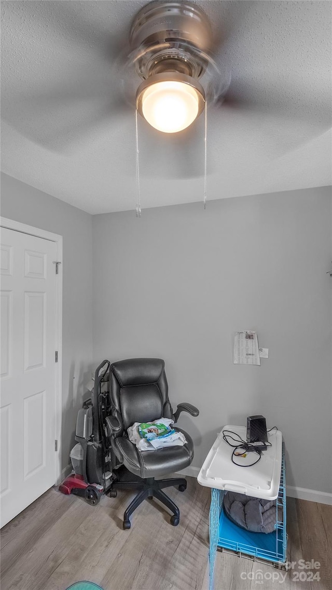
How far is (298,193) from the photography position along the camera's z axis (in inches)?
104

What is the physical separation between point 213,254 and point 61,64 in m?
1.96

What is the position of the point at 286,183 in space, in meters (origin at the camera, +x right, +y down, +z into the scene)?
(0.94, -0.87, 2.50)

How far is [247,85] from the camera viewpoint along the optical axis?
53.2 inches

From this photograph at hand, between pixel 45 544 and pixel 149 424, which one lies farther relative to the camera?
pixel 149 424

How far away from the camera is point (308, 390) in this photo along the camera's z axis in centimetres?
259

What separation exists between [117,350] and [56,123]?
2173 millimetres

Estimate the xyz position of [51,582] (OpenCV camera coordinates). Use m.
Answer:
(-0.65, 1.64, 1.82)

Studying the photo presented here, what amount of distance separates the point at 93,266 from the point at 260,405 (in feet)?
6.92

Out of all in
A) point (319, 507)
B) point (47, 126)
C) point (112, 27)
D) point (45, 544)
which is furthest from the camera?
point (319, 507)

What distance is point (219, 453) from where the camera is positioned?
7.57 feet

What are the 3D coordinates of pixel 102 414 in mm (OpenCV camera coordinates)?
(-549, 1034, 2760)

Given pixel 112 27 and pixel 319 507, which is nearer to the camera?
pixel 112 27

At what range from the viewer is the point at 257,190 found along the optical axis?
8.77ft

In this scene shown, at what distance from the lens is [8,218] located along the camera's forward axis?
7.61 ft

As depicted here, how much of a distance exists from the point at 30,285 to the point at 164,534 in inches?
80.5

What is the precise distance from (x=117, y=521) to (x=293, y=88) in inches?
112

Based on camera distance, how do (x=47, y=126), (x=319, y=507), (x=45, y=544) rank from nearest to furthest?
(x=47, y=126) → (x=45, y=544) → (x=319, y=507)

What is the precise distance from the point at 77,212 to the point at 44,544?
266cm

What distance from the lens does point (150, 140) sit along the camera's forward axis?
179 centimetres

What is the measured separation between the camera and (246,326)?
9.19 ft

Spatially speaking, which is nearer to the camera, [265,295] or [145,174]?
[145,174]

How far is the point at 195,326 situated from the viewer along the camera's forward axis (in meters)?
2.96
